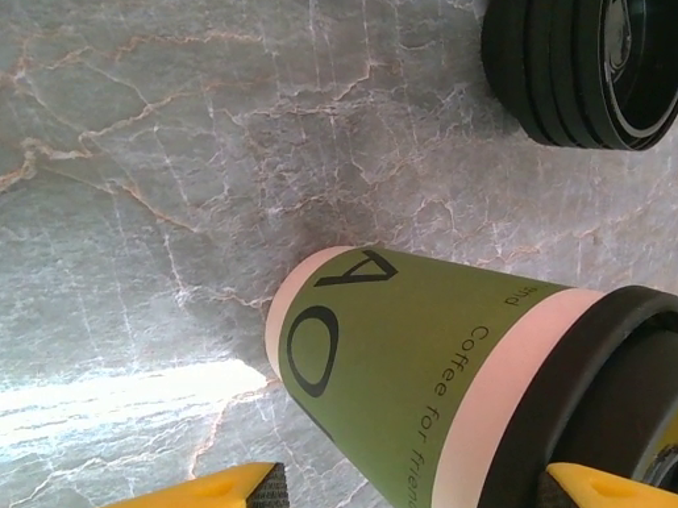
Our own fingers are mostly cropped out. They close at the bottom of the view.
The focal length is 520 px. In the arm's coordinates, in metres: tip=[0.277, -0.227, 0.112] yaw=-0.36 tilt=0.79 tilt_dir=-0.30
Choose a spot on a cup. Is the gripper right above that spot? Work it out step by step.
Cup: pixel (453, 378)
Where the gripper would land: (182, 319)
Offset right in the picture ≈ 0.021 m
Offset up in the picture ≈ 0.009 m (measured parallel to the ground, though from here the point appears below the landing spot)
Picture right, in the arm's axes = (cos(yaw), sin(yaw)) = (cos(-0.36), sin(-0.36)) = (0.936, -0.352)
Picture up, in the arm's axes = (-sin(yaw), cos(yaw)) = (0.352, 0.936)
Move = offset right × picture right + offset up × picture up = 0.021 × (0.936, -0.352) + 0.009 × (0.352, 0.936) = (0.023, 0.001) m
Goal = tip + move = (0.277, -0.227) + (0.023, 0.001) = (0.300, -0.226) m
Distance to move = √(0.023² + 0.001²) = 0.023 m
Lined up (within 0.02 m)? 0.023 ≥ 0.02, so no
